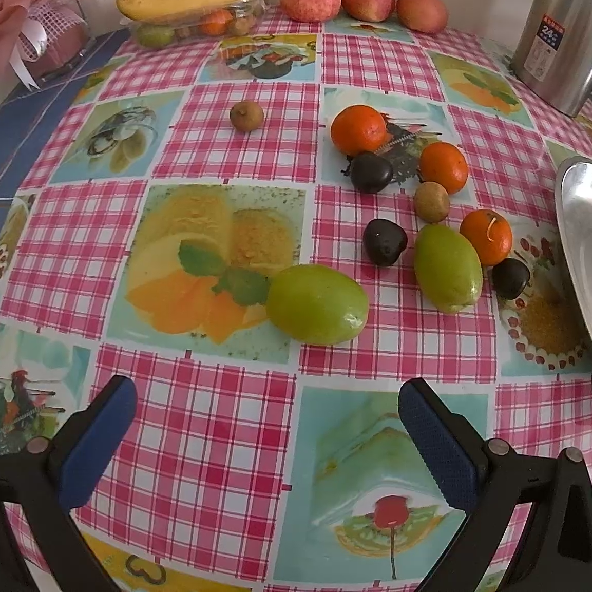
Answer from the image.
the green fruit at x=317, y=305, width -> ~48 mm.
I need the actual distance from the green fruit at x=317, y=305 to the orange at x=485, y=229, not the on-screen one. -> ~111 mm.
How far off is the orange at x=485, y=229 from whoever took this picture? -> ~147 mm.
